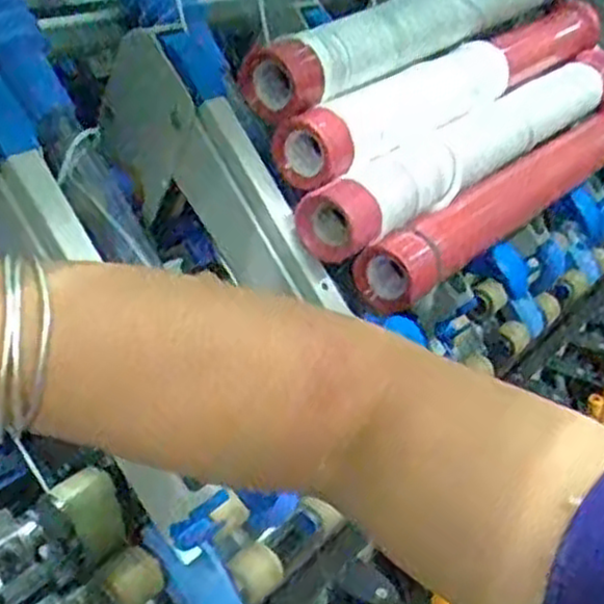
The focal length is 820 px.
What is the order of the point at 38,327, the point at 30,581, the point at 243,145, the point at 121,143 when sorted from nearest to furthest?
the point at 38,327, the point at 30,581, the point at 243,145, the point at 121,143

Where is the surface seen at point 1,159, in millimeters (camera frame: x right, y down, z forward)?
(-146, -69, 403)

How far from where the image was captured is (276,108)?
20.06 inches

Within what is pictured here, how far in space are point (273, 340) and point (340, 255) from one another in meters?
0.209

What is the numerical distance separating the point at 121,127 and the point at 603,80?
0.451m

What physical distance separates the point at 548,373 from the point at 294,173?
529 mm

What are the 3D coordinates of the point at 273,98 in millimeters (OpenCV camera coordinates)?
(-17, -125, 508)

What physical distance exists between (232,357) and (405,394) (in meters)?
0.063

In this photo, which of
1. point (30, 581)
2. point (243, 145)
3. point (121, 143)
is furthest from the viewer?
point (121, 143)

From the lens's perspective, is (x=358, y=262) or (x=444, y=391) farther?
(x=358, y=262)

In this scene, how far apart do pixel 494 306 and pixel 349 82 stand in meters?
0.266

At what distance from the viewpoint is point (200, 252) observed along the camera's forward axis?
1.788ft

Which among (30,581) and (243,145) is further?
(243,145)

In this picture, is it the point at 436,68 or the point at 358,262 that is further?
the point at 436,68

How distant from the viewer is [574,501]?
247 millimetres

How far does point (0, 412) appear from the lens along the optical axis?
0.279 metres

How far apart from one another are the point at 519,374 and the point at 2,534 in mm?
637

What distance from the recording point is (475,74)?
632 mm

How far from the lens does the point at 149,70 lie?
0.511m

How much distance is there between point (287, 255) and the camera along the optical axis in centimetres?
49.9

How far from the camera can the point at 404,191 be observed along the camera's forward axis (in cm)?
52.7

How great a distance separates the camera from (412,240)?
503mm

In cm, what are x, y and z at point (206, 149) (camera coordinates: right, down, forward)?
(-5.9, -9.4, 50.8)
